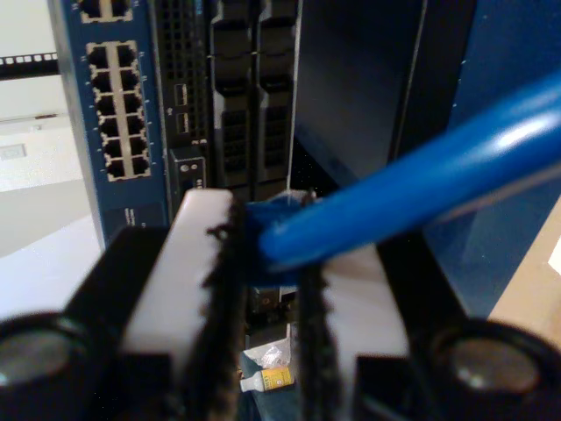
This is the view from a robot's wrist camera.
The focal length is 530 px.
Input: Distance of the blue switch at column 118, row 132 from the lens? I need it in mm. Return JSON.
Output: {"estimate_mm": 329}
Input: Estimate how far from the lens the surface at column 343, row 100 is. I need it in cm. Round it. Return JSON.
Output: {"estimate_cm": 57}
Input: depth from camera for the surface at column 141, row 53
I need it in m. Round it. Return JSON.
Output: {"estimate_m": 0.31}
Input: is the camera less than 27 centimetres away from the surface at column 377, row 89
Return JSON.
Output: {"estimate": false}
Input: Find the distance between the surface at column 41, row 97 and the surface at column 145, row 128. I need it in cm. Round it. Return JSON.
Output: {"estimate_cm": 332}
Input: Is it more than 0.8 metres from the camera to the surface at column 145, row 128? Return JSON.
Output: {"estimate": false}
